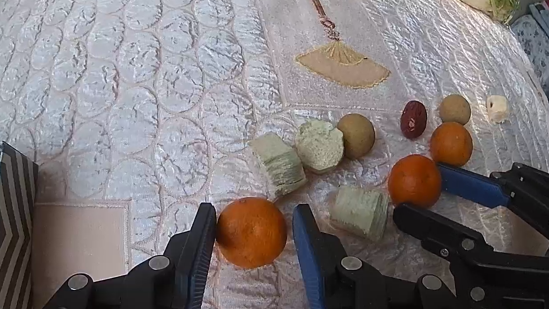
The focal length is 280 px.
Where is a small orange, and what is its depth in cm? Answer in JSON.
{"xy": [252, 231], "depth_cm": 11.1}
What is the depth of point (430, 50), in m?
0.211
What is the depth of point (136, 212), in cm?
12.7
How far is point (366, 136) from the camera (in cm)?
14.1
